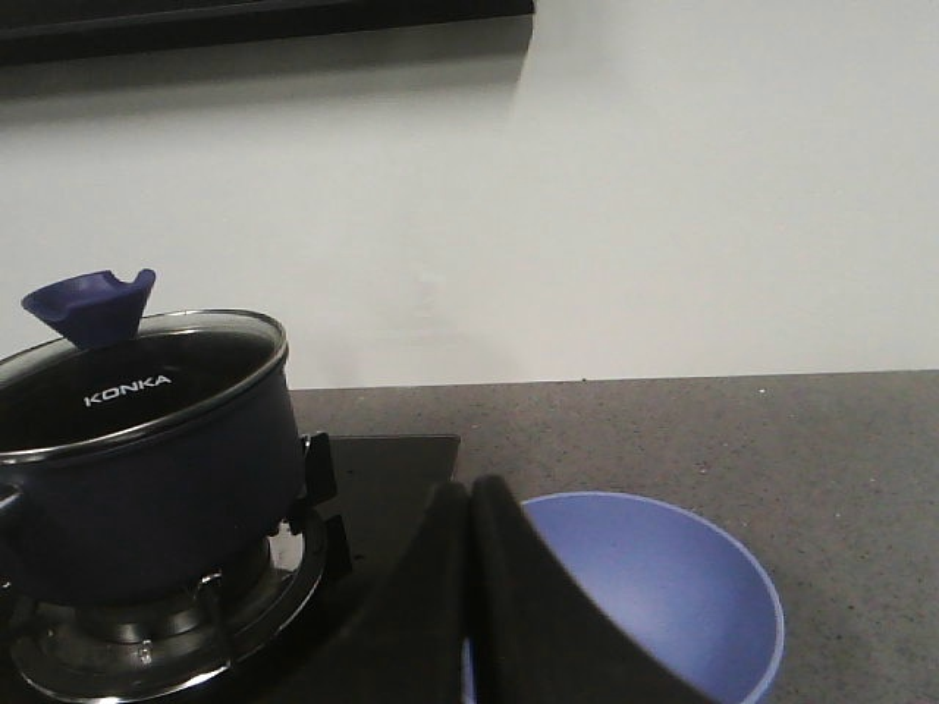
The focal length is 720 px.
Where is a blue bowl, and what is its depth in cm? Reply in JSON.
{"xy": [669, 578], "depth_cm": 35.2}
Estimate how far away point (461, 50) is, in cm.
55.9
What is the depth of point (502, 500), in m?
0.10
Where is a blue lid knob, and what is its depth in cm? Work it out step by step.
Pixel: (93, 308)
Edges: (85, 274), (100, 346)
Apparent span = √((100 - 85)² + (346 - 274)²) = 74 px
Actual span ≈ 3.9 cm
Depth = focal length × actual span / apparent span = 720 × 3.9 / 74 = 37.9 cm
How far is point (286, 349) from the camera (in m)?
0.39
